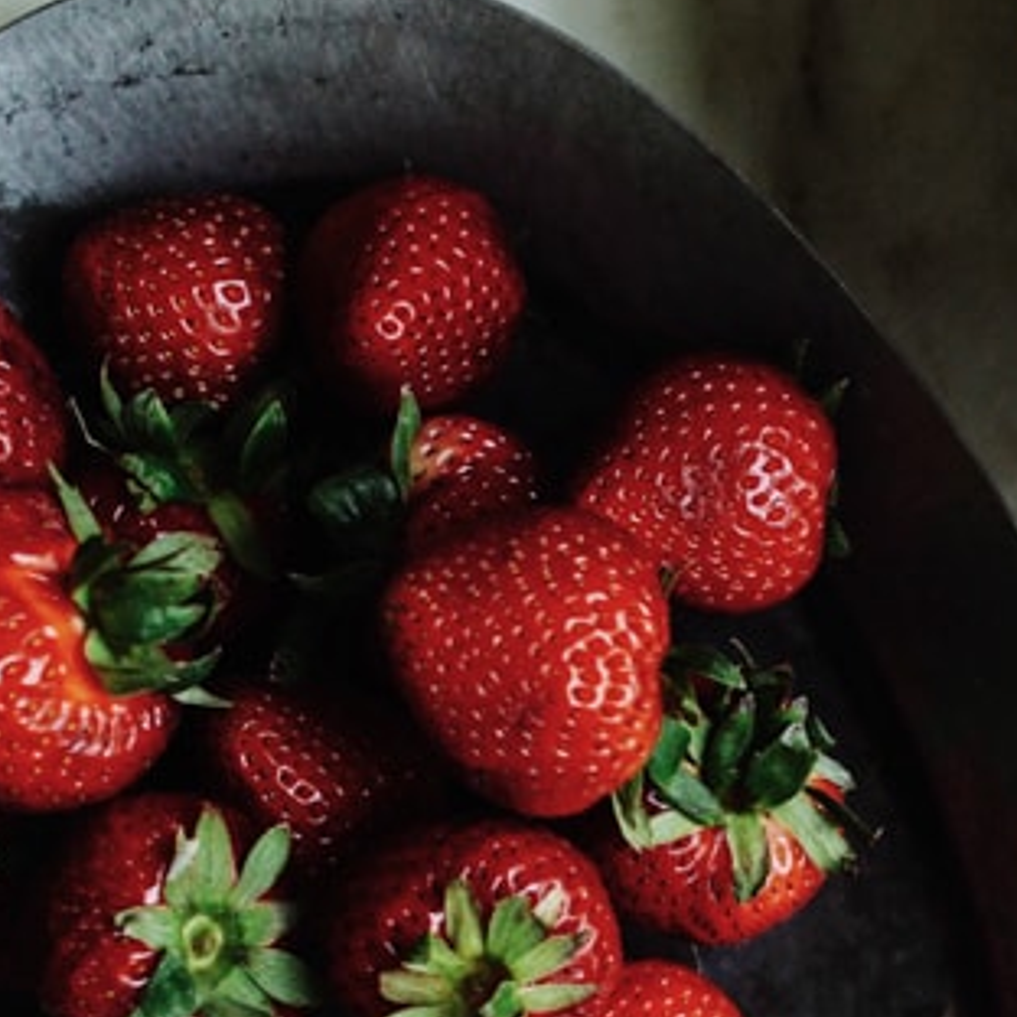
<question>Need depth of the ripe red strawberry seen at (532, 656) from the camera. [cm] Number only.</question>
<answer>51.0</answer>
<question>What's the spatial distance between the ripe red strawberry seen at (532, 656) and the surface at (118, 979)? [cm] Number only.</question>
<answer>7.3</answer>
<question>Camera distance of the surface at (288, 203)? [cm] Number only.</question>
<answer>55.8</answer>
